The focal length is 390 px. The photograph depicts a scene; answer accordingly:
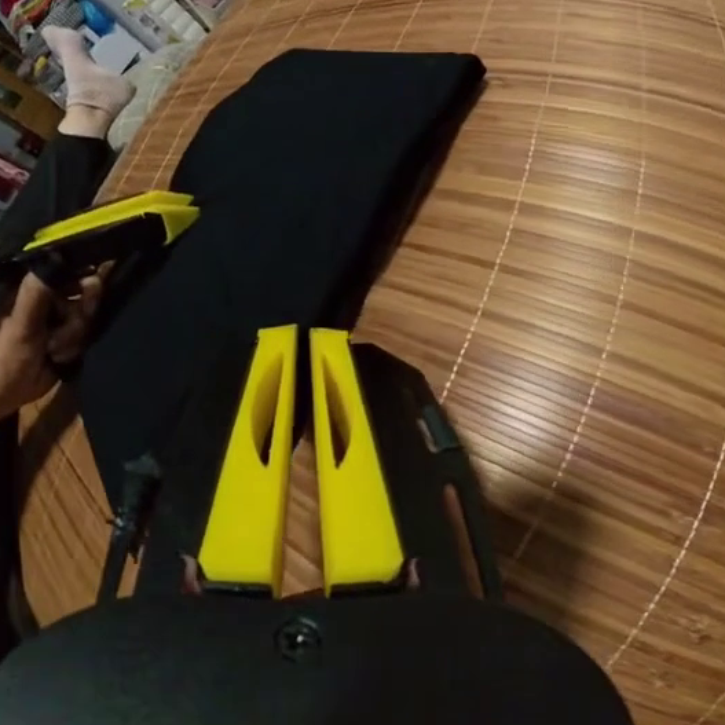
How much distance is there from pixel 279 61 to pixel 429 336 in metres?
0.30

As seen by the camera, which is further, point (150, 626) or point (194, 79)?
point (194, 79)

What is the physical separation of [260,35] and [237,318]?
15.94 inches

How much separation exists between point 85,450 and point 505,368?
35.5 centimetres

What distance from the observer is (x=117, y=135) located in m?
0.57

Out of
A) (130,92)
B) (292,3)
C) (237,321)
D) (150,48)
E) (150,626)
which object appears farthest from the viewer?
(150,48)

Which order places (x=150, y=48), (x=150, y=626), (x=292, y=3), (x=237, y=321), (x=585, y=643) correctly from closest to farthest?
(x=150, y=626) < (x=585, y=643) < (x=237, y=321) < (x=292, y=3) < (x=150, y=48)

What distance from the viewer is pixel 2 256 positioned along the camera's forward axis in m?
0.20

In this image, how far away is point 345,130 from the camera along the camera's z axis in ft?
0.76

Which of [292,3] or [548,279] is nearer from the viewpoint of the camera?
[548,279]

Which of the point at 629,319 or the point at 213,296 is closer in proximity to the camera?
the point at 629,319

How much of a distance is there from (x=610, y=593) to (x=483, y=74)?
31.1 cm

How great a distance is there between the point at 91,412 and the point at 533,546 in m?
0.32

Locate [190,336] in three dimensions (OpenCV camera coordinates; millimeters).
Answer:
(-113, -17, 237)

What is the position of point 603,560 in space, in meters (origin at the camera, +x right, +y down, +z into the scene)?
(0.111, 0.088, 0.144)

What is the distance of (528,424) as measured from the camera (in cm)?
17.2

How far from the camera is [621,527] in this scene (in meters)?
0.14

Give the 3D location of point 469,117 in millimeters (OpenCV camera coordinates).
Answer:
(76, -160, 222)

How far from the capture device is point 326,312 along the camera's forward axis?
0.665ft

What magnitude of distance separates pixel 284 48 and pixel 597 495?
1.560 ft

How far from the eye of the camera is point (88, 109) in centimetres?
53.8

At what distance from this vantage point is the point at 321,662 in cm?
4.4

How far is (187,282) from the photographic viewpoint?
249mm
